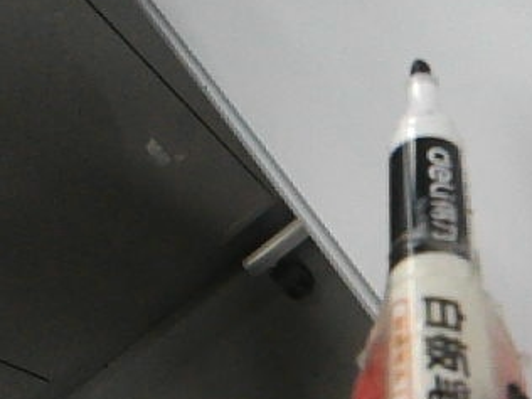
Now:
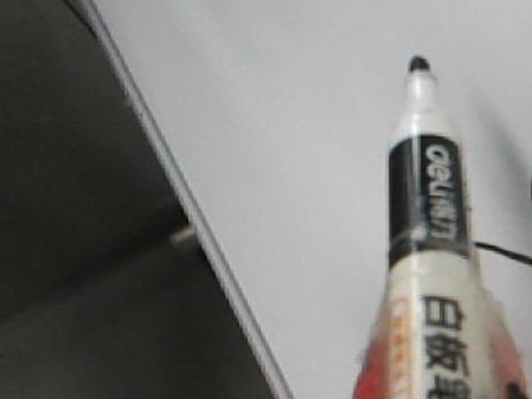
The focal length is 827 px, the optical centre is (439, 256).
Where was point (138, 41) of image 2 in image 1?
[203, 25]
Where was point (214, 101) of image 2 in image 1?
[279, 47]
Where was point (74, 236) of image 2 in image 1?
[159, 273]
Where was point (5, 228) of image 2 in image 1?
[97, 271]
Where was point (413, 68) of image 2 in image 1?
moved
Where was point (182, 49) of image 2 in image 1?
[244, 11]
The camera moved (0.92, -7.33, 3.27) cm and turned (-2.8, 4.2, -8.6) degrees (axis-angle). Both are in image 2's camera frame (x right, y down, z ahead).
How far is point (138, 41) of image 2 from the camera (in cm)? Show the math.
Match in image 1: (203, 25)
Lens distortion: small
Without the rotation = (203, 25) rotated by (2.8, -4.2, 8.6) degrees = (174, -64)
Disparity in y = -64 - 41 = -105 px
Pixels from centre = -64 - 256 = -320 px
Depth = (focal length * move down - pixels from centre * move ahead) / disparity = (827 * (-7.33) - (-320) * 3.27) / (-105) = (-6061.91 - (-1046.4)) / (-105) = -5015.51 / (-105) = 47.8 cm
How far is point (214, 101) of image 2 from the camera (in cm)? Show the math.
Match in image 1: (279, 47)
Lens distortion: small
Without the rotation = (279, 47) rotated by (2.8, -4.2, 8.6) degrees = (250, -27)
Disparity in y = -27 - 101 = -128 px
Pixels from centre = -27 - 256 = -283 px
Depth = (focal length * move down - pixels from centre * move ahead) / disparity = (827 * (-7.33) - (-283) * 3.27) / (-128) = (-6061.91 - (-925.41)) / (-128) = -5136.5 / (-128) = 40.1 cm
